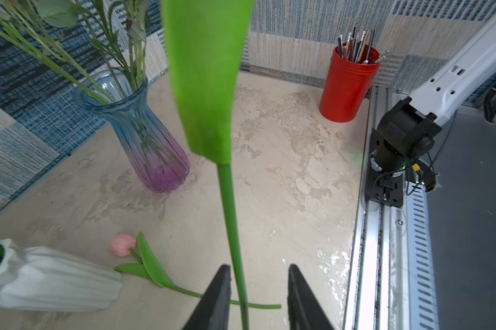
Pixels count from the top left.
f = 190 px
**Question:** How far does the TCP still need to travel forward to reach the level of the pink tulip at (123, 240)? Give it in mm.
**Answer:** 187mm.

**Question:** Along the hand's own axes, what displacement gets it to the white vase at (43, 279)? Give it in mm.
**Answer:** Left: 239mm, down: 112mm, forward: 74mm.

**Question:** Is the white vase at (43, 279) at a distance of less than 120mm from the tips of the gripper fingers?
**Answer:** No.

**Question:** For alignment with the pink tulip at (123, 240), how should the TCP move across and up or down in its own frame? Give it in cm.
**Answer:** Left: 24.4cm, down: 17.9cm.

